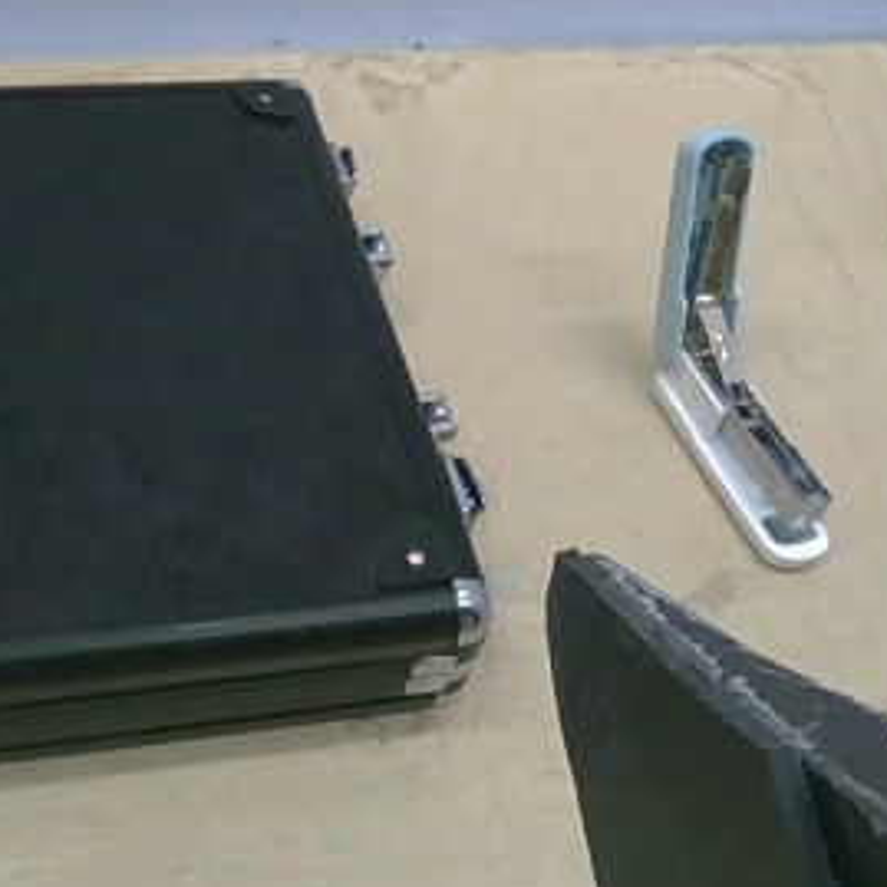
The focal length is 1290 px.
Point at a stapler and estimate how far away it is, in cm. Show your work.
Location: (713, 403)
Edges: (678, 158), (769, 563)
Span in pixels = sqrt((769 - 678)**2 + (563 - 158)**2) = 415 px
True span ~ 16.5 cm
Distance from the camera = focal length * true span / span in pixels = 1290 * 16.5 / 415 = 51.3 cm
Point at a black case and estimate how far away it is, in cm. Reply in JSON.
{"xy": [156, 502], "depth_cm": 41.9}
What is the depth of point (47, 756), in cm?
41.8
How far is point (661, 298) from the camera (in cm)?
54.5
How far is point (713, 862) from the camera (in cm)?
9.6
